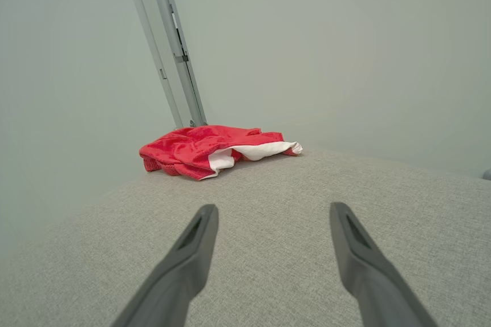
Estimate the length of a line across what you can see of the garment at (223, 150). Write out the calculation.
Actual size ≈ 27.3 cm
Opposite edges: (144, 159), (296, 142)
Apparent size = √((296 - 144)² + (159 - 142)²) = 153 px
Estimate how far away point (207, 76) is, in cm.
102.5
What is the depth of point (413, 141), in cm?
65.3
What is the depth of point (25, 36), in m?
0.728
